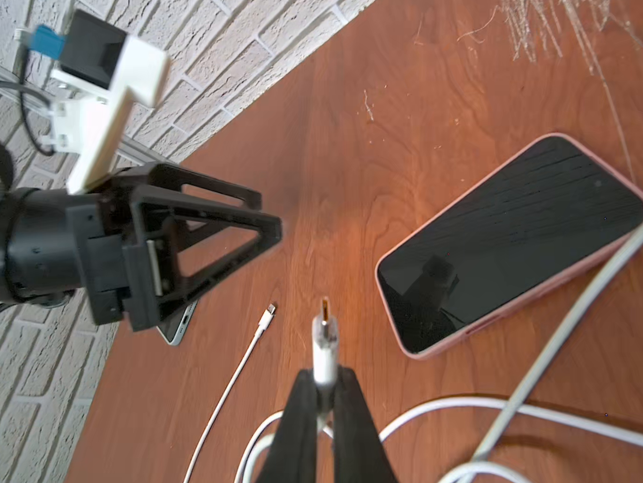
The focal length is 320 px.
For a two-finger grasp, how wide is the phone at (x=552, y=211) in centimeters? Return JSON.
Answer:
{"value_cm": 7.8}
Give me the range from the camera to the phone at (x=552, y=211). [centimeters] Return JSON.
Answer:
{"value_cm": 18.7}
